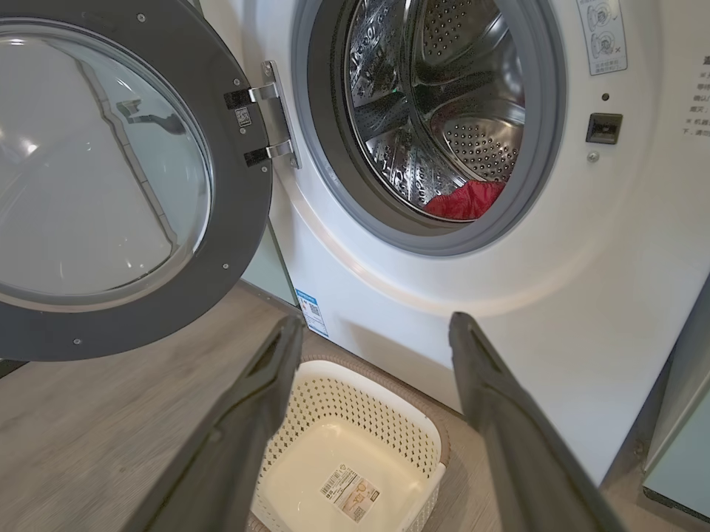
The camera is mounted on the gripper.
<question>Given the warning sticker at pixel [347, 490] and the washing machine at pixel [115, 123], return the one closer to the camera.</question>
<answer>That would be the washing machine.</answer>
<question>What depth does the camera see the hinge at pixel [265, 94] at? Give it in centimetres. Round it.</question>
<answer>Roughly 47cm from the viewpoint.</answer>
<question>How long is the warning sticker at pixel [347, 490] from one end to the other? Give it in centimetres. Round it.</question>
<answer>I'd put the warning sticker at pixel [347, 490] at 8cm.</answer>
